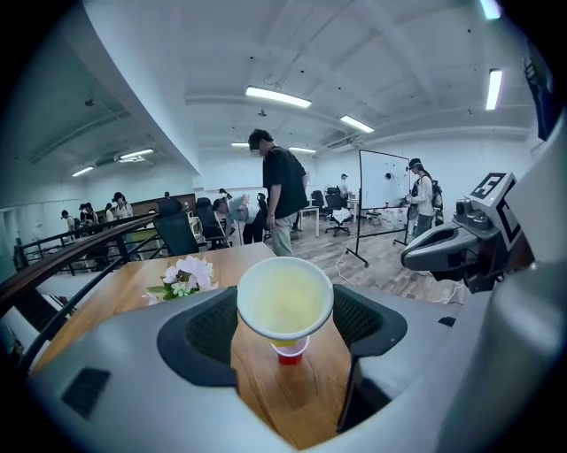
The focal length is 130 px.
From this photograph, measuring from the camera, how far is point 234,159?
16.591 ft

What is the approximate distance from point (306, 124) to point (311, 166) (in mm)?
2353

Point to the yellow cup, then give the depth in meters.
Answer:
(285,301), 0.097 meters

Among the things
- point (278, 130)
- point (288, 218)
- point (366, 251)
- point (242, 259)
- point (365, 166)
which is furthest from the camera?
point (278, 130)

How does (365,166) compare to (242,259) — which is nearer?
(242,259)

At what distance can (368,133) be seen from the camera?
12.021 feet

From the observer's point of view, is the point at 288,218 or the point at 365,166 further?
the point at 365,166

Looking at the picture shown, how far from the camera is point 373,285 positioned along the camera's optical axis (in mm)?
1394

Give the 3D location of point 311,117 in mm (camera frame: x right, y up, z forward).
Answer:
(844, 3319, 3415)

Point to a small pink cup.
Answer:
(289, 355)

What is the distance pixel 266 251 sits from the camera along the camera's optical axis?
0.816 meters

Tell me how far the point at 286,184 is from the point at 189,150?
355.9 centimetres

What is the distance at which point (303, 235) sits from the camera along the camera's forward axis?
3514mm

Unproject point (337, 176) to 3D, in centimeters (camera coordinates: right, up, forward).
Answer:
(231.5, 211.7, 541.7)

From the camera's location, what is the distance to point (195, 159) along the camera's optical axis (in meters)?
3.746

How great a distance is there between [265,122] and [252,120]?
1.481ft

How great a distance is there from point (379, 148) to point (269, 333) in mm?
5752

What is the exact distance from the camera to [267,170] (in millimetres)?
1122

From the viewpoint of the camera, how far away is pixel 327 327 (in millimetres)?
291
